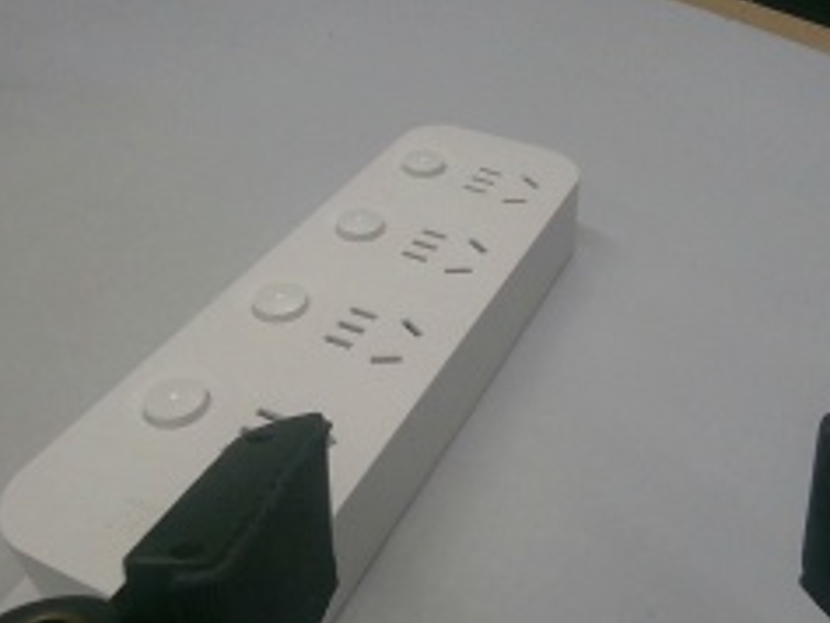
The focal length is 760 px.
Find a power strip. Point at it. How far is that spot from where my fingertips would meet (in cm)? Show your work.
Where the fingertips would meet: at (545, 460), depth ~ 11.2 cm
Power strip: at (358, 334), depth ~ 19.8 cm
Forward = object depth - fingertip depth = 19.8 - 11.2 = 8.6 cm
Right of the fingertips ~ -4.2 cm
Down from the fingertips ~ -2.8 cm
Distance = sqrt(forward**2 + right**2 + down**2) = sqrt(8.6**2 + (-4.2)**2 + (-2.8)**2) = 10.0 cm
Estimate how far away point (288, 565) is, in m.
0.082
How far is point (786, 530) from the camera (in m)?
0.202
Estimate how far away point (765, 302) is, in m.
0.270
